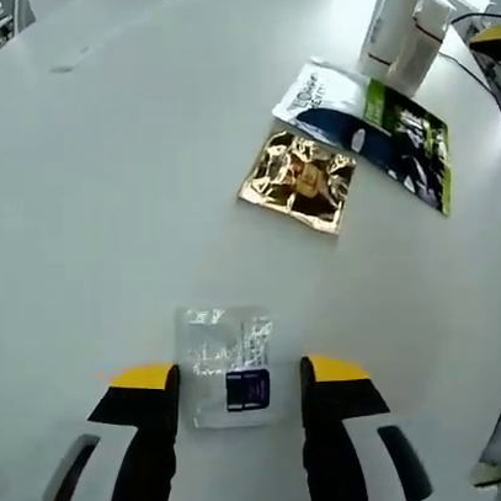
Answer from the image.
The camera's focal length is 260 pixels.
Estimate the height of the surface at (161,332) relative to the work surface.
0.0 inches
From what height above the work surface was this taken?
5.4 inches
